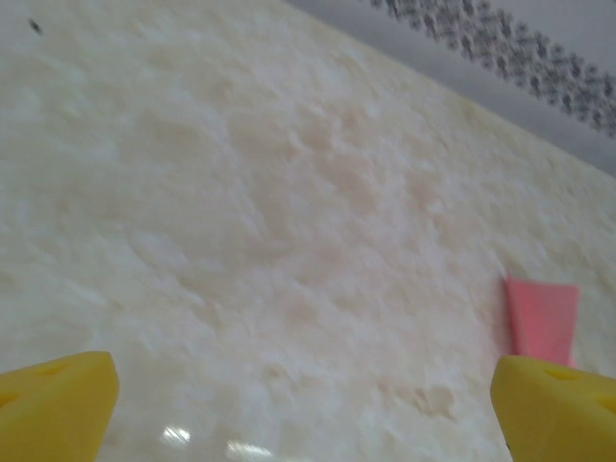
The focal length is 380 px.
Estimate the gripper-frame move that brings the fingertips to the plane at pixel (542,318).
Right: 24.0 cm, down: 17.0 cm, forward: 23.6 cm.

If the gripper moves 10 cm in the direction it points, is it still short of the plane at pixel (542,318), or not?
Yes.

